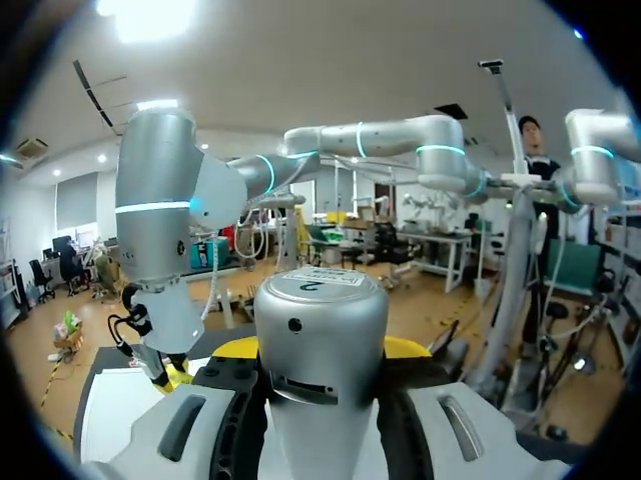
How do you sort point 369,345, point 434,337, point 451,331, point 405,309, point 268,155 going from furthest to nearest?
point 405,309 → point 434,337 → point 451,331 → point 268,155 → point 369,345

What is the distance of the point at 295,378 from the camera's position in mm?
65

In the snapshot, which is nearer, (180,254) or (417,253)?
(180,254)

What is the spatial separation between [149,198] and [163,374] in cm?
24.6

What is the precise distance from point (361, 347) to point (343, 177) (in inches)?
199.84

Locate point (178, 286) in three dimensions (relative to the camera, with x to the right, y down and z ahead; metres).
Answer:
(-0.178, 0.047, 0.209)

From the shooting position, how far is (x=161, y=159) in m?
0.148

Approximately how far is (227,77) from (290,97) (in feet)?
3.065

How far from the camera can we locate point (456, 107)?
2060mm

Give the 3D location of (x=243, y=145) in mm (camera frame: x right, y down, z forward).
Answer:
(-1724, -2158, 3869)

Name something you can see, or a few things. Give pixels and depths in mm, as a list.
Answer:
- probe (321, 350): 62 mm

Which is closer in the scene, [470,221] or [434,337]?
[434,337]

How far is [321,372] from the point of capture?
2.47 inches

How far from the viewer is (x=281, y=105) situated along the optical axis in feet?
8.156

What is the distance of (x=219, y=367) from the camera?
0.226 ft

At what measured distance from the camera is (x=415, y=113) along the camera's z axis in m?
2.555

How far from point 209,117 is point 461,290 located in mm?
4515

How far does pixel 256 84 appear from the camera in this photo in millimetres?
1852
